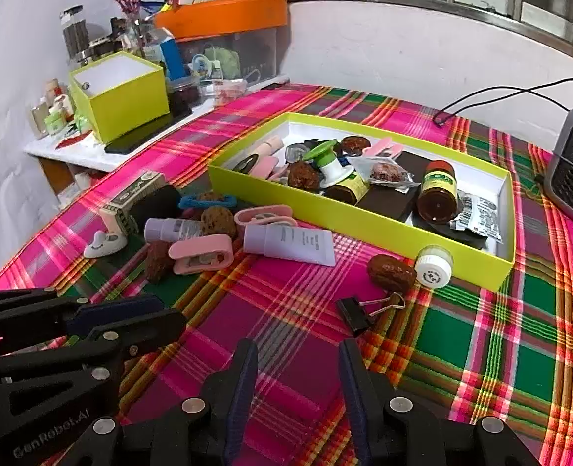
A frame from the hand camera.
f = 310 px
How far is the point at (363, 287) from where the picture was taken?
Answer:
21 cm
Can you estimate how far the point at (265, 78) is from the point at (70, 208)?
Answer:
53 cm
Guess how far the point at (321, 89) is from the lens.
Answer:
57 cm
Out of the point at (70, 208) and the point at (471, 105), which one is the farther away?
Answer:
the point at (471, 105)
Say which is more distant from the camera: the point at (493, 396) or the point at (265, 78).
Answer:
the point at (265, 78)
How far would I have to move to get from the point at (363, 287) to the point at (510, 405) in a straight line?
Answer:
13 cm
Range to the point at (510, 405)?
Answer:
13 cm
